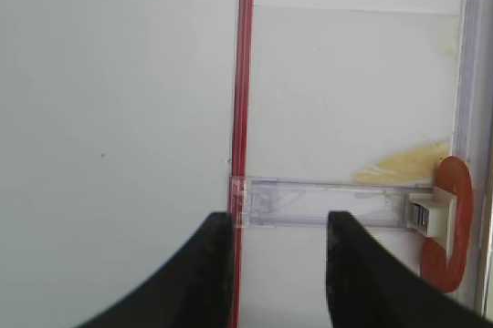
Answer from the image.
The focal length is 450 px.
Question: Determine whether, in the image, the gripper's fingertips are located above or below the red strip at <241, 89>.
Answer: Below

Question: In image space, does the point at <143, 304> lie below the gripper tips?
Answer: Yes

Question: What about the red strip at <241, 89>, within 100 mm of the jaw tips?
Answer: No

